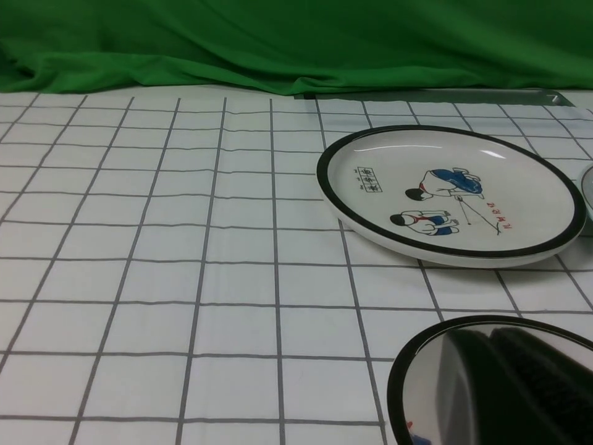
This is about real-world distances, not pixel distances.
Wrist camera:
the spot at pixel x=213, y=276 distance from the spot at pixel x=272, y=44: 34.1 cm
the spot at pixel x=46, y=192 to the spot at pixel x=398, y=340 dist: 27.6 cm
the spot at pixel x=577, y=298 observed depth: 35.0 cm
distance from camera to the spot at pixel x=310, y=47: 60.3 cm
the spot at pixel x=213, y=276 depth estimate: 34.3 cm
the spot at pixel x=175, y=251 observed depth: 36.1 cm
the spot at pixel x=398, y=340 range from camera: 30.9 cm
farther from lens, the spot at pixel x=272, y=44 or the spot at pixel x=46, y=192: the spot at pixel x=272, y=44
